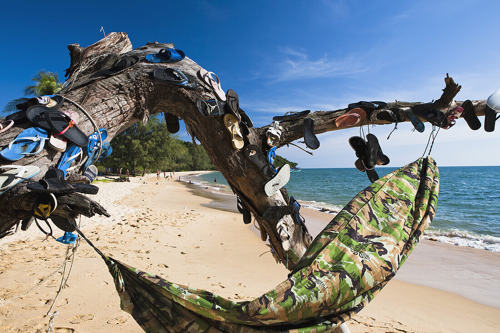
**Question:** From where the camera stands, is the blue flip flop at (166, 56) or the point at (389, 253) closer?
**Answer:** the point at (389, 253)

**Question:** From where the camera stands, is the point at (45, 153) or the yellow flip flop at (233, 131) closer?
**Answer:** the point at (45, 153)

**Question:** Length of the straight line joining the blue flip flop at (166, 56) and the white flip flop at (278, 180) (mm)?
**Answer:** 1056 mm

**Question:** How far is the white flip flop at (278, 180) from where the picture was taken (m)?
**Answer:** 1.81 m

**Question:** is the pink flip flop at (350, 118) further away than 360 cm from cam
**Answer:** no

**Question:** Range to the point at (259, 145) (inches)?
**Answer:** 73 in

